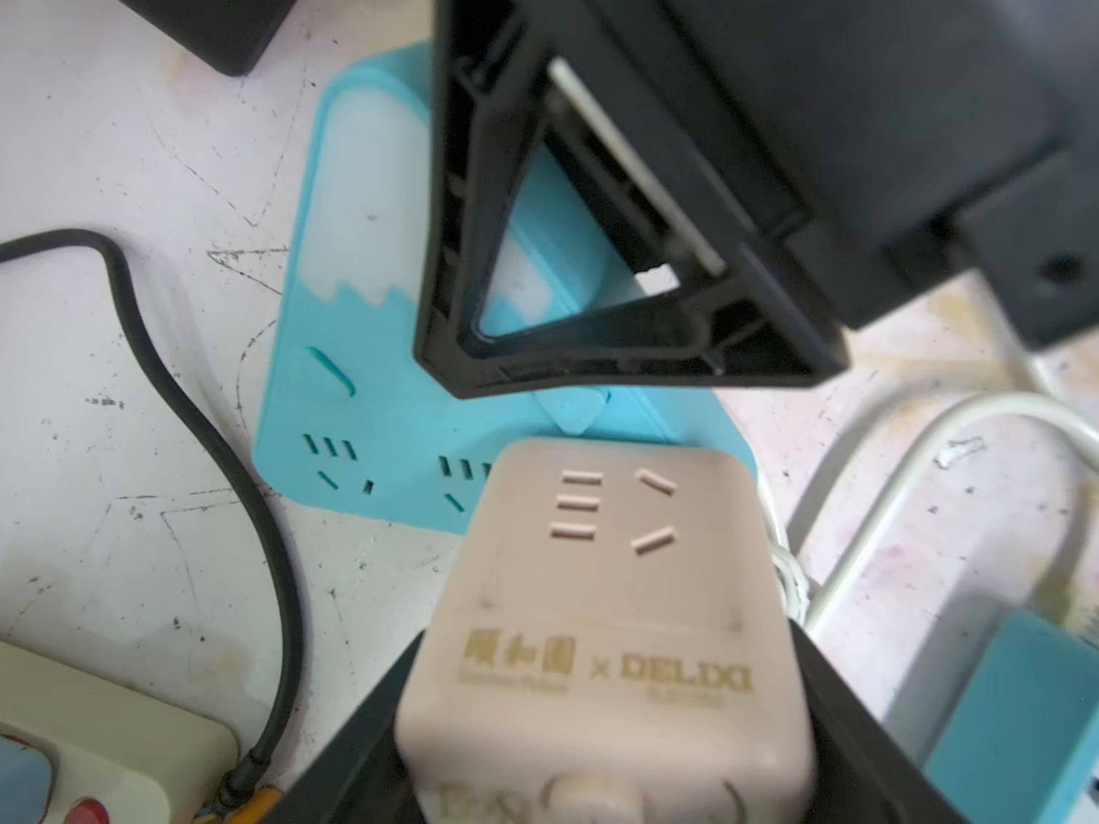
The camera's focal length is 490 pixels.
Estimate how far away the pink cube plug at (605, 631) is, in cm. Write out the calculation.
Real size: about 5.1 cm
Edges: (426, 631), (789, 631)
Apparent size = 789 - 426 = 363 px
Depth = focal length * real size / apparent size = 490 * 5.1 / 363 = 6.9 cm
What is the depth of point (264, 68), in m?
0.22
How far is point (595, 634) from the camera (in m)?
0.07
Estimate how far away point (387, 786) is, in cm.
6.9
